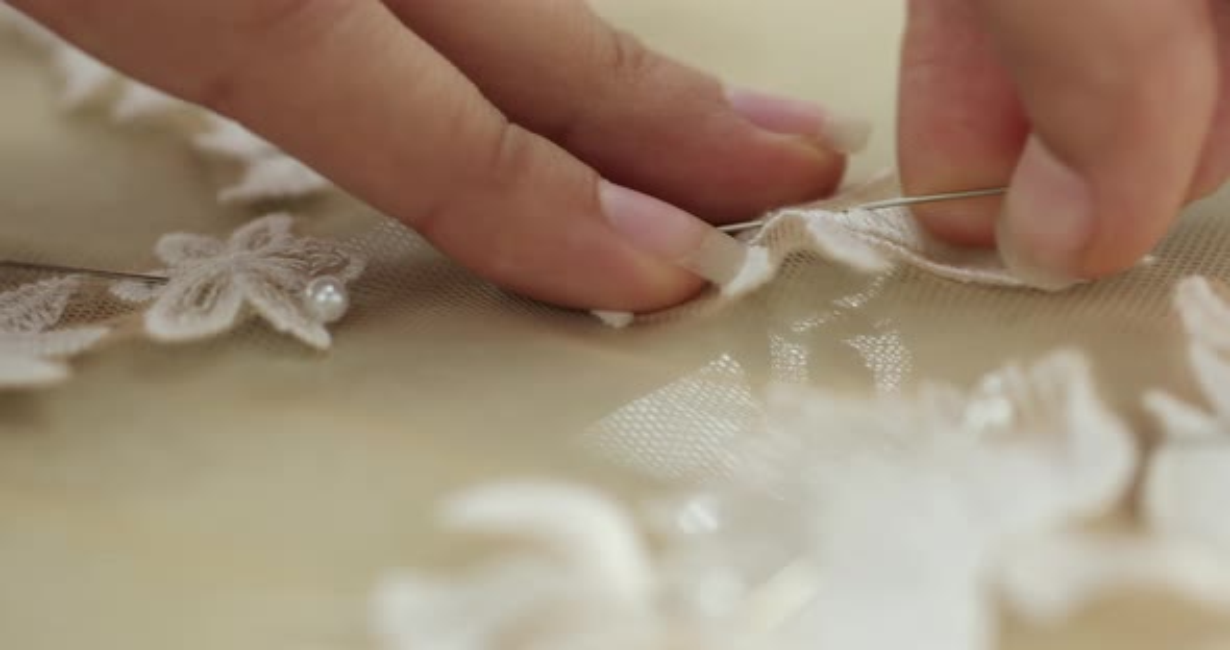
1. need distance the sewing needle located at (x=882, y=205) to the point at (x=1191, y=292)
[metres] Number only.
0.035
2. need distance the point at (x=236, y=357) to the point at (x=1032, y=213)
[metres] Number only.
0.080
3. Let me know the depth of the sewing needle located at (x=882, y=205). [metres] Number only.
0.207
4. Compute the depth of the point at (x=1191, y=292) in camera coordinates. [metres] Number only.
0.188
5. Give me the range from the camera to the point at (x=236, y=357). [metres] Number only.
0.195
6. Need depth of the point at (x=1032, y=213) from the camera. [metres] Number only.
0.187
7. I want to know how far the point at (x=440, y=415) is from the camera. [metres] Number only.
0.183
